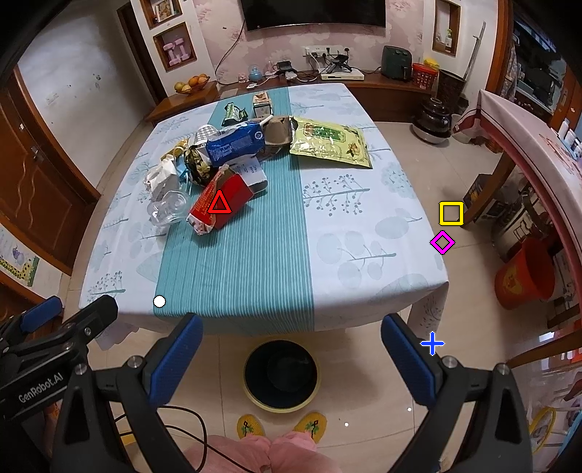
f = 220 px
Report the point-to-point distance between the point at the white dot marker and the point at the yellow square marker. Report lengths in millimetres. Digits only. 1390
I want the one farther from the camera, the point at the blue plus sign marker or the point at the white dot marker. point at the blue plus sign marker
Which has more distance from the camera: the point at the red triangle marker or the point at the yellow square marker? point at the yellow square marker
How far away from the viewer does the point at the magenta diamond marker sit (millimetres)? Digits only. 966
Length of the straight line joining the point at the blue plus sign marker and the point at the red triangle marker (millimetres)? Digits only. 954
